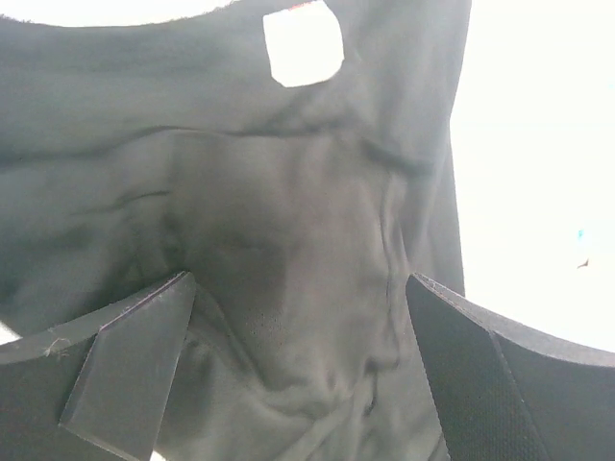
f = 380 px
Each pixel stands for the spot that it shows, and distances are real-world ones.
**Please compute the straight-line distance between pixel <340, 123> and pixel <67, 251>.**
Looks like 12.2 centimetres.

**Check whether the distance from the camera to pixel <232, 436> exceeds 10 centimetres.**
yes

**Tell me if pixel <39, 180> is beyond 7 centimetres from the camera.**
yes

